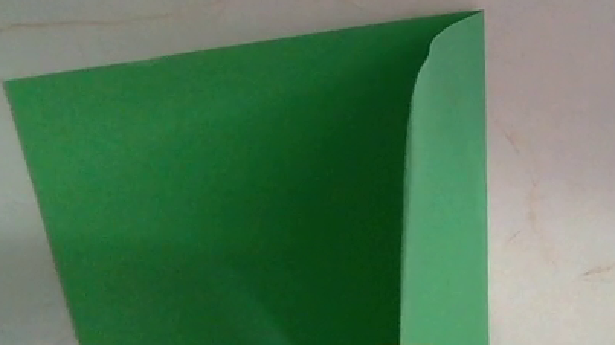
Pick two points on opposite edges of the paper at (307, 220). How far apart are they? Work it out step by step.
Physical span ~ 9.7 cm
Endpoints: (64, 290), (484, 171)
Span in the image = sqrt((484 - 64)**2 + (290 - 171)**2) = 437 px
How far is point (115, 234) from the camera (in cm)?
10.7
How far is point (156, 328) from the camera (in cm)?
11.5
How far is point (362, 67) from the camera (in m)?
0.128
